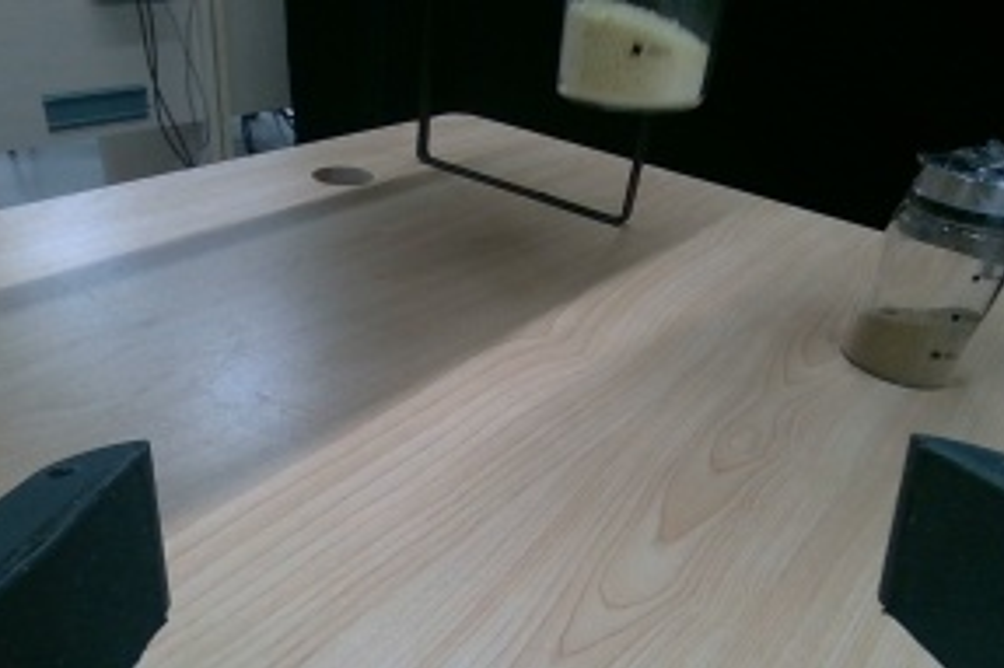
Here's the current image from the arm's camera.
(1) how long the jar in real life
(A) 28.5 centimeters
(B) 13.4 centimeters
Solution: (B) 13.4 centimeters
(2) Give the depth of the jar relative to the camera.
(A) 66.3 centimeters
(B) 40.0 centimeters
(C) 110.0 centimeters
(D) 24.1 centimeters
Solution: (B) 40.0 centimeters
